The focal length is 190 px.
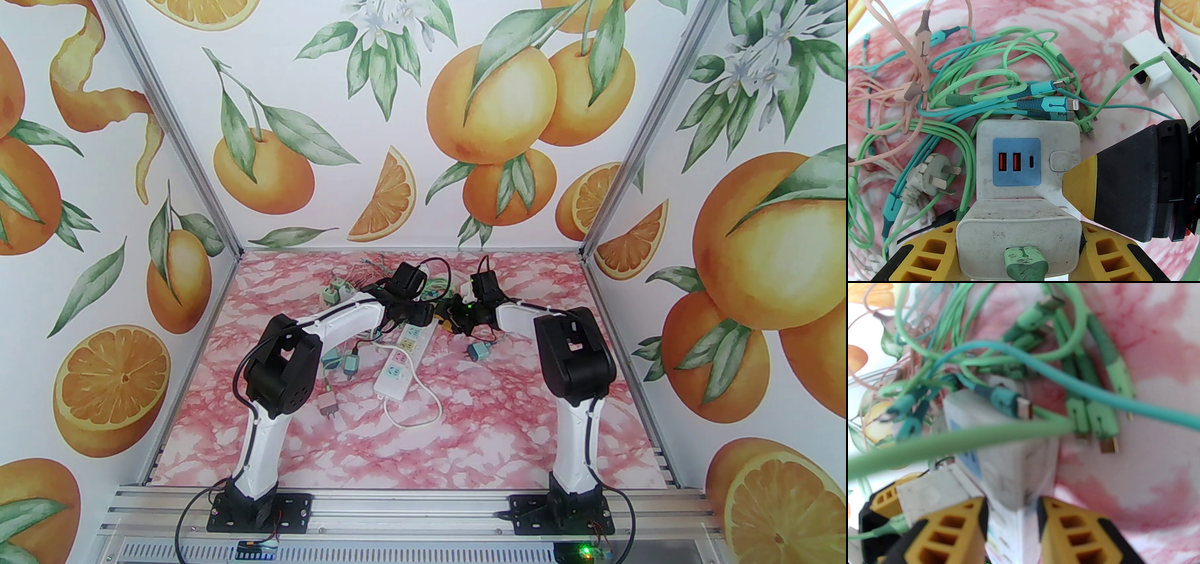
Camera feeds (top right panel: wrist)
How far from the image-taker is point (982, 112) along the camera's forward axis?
14.2 cm

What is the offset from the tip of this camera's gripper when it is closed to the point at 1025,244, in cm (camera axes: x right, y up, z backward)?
(0.8, 0.3, 2.4)

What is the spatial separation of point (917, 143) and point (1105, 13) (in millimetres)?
315

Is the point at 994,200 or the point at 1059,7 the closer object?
the point at 994,200

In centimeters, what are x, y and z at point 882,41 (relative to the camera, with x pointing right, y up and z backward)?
(-18.2, 13.4, -16.4)

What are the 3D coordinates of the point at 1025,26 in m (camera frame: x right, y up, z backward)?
(0.008, 0.131, -0.182)

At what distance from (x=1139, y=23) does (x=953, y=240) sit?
39.6 centimetres

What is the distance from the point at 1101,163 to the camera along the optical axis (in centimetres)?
9.0

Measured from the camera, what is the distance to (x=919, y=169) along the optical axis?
0.122 m

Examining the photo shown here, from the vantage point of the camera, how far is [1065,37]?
0.190 metres

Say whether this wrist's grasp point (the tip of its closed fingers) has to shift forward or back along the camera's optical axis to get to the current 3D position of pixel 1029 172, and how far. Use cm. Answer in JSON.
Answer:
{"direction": "forward", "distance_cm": 3.7}

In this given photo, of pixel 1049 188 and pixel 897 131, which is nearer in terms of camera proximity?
pixel 1049 188

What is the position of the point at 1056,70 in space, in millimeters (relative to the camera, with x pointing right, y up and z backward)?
(38, 70, -172)

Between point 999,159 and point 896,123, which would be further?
point 896,123

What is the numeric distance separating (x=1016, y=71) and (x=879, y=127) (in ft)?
0.497

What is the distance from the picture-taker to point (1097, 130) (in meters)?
0.173

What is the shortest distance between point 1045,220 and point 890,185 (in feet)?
0.499

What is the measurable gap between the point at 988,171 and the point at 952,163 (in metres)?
0.045

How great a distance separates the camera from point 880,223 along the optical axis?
0.132 metres

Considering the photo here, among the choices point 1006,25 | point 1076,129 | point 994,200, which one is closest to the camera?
point 994,200

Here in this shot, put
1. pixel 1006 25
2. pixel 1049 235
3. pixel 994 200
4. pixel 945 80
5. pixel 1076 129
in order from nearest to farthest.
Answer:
pixel 1049 235
pixel 994 200
pixel 1076 129
pixel 945 80
pixel 1006 25

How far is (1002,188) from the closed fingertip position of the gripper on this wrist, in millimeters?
36

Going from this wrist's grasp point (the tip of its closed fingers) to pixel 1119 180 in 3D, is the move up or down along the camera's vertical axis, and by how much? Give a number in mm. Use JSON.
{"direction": "up", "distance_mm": 26}

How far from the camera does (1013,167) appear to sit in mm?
128

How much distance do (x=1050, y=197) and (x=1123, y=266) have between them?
0.264 ft

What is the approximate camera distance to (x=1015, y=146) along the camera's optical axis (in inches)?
5.14

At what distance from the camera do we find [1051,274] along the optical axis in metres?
0.066
